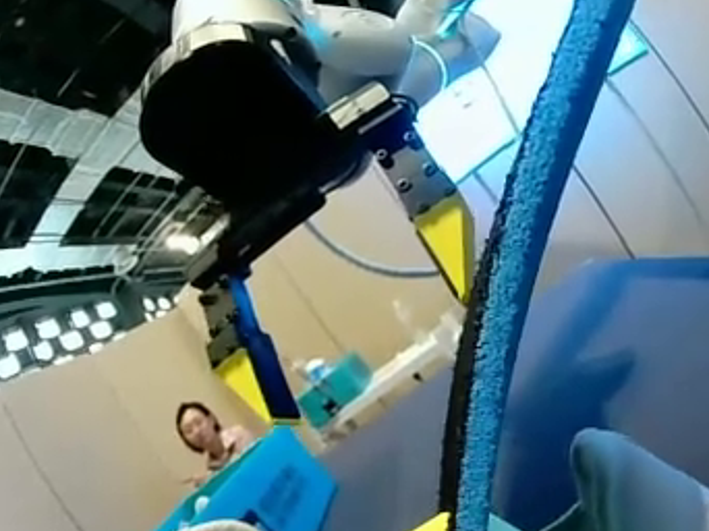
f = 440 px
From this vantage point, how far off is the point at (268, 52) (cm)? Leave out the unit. 16.3
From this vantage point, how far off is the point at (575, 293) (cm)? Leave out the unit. 73.4
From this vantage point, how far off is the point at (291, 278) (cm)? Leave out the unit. 253.6
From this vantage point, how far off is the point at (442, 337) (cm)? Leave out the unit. 178.2
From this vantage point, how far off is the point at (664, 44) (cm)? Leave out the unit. 167.7
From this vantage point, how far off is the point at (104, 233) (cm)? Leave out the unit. 589.9
